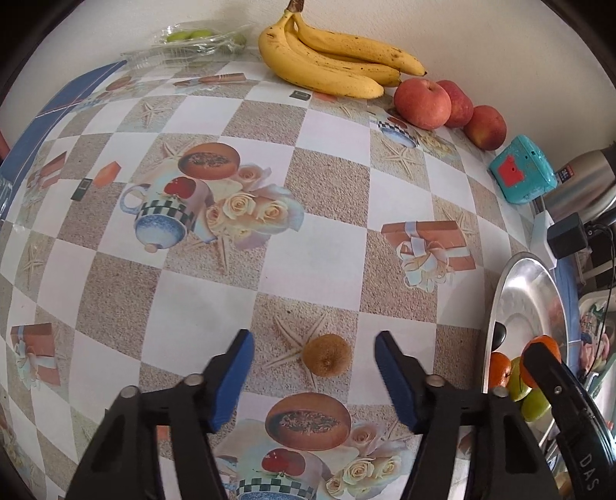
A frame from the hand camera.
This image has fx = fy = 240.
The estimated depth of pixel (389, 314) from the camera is 15.5 centimetres.
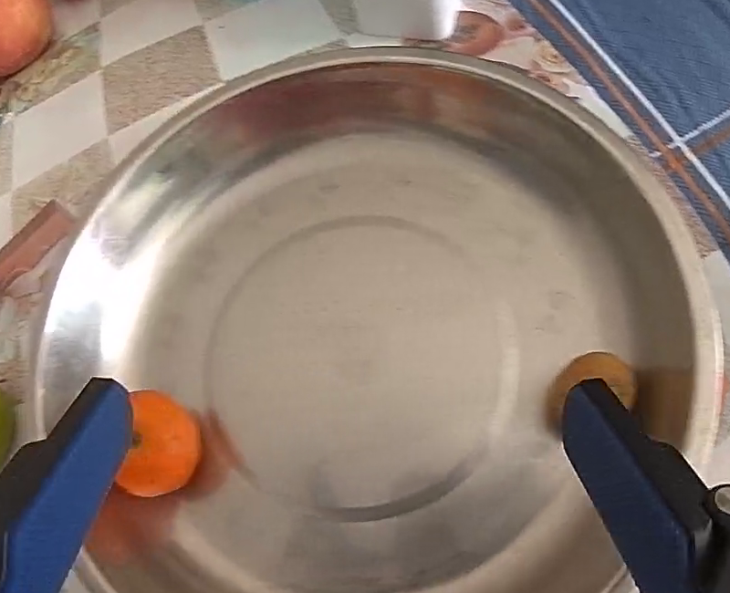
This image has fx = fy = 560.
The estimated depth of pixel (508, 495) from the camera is 17.1 centimetres.
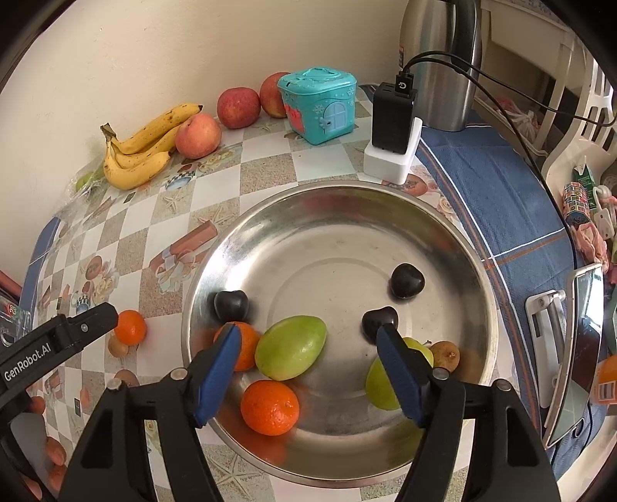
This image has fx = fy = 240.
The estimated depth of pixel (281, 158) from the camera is 27.3 centimetres.
